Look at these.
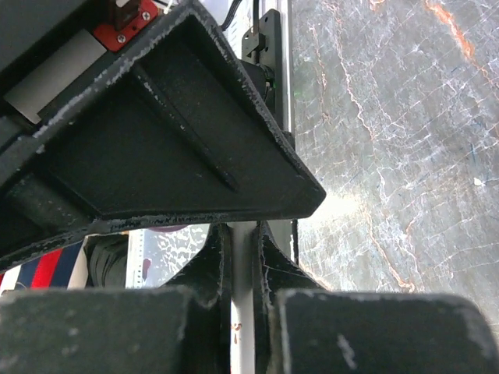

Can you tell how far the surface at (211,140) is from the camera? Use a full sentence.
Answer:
The surface at (211,140) appears at a camera distance of 4.0 inches.
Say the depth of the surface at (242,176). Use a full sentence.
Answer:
From the lens, the surface at (242,176) is about 4.2 inches away.
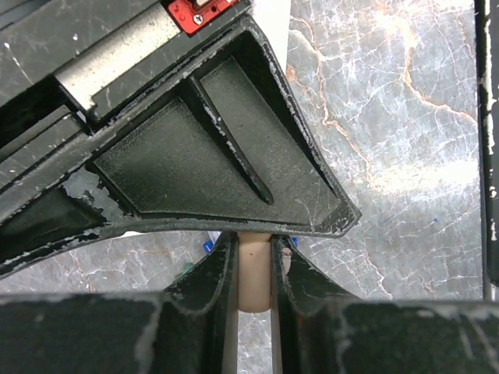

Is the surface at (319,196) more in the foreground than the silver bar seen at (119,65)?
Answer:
No.
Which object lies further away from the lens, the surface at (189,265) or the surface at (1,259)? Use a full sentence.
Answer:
Looking at the surface at (189,265) and the surface at (1,259), the one further back is the surface at (189,265).
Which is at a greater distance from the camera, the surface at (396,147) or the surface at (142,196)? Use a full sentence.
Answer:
Comparing how far the surface at (396,147) and the surface at (142,196) are from the camera, the farther is the surface at (396,147).
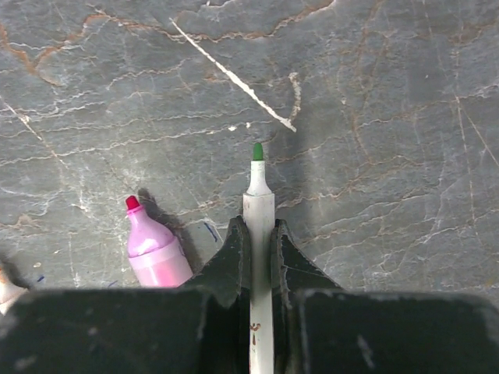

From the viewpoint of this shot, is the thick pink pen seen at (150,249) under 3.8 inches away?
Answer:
No.
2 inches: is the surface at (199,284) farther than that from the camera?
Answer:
Yes.
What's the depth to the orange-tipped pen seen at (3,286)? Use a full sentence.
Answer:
Looking through the camera, the orange-tipped pen seen at (3,286) is about 6.4 inches away.
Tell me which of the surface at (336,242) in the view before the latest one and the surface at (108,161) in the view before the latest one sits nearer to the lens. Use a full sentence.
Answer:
Looking at the surface at (336,242) in the view before the latest one and the surface at (108,161) in the view before the latest one, the camera sits closer to the surface at (108,161) in the view before the latest one.
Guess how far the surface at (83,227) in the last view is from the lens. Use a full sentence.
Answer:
The distance between the lens and the surface at (83,227) in the last view is 6.3 inches.
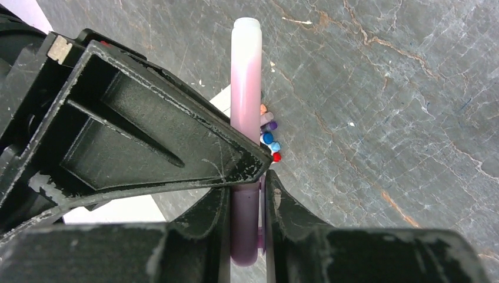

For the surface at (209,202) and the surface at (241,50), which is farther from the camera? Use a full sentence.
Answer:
In terms of distance to the camera, between the surface at (209,202) and the surface at (241,50) the larger belongs to the surface at (241,50).
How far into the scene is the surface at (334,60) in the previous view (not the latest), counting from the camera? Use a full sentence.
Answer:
Looking through the camera, the surface at (334,60) in the previous view (not the latest) is about 5.6 inches away.
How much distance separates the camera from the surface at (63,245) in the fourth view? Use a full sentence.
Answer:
The surface at (63,245) in the fourth view is at a depth of 1.3 inches.
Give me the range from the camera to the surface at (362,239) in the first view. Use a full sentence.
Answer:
The distance between the lens and the surface at (362,239) in the first view is 10.4 inches.
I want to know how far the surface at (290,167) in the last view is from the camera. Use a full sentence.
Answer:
From where the picture was taken, the surface at (290,167) in the last view is about 13.1 inches away.
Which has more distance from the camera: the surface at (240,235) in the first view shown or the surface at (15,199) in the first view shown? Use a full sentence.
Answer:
Of the two, the surface at (15,199) in the first view shown and the surface at (240,235) in the first view shown, the farther is the surface at (240,235) in the first view shown.
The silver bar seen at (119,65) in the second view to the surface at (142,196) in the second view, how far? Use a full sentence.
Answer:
distance from the silver bar seen at (119,65) in the second view to the surface at (142,196) in the second view is roughly 1.6 inches
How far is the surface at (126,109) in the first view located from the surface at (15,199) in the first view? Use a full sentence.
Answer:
The estimated distance from the surface at (15,199) in the first view to the surface at (126,109) in the first view is 1.3 inches.
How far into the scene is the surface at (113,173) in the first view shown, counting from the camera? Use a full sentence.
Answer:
From the lens, the surface at (113,173) in the first view shown is about 3.5 inches away.
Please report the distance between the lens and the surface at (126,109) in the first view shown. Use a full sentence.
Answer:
Seen from the camera, the surface at (126,109) in the first view shown lies at a depth of 3.5 inches.
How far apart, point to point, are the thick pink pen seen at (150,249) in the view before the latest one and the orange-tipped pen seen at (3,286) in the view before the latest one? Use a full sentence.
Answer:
The distance of the thick pink pen seen at (150,249) in the view before the latest one from the orange-tipped pen seen at (3,286) in the view before the latest one is about 2.9 inches.
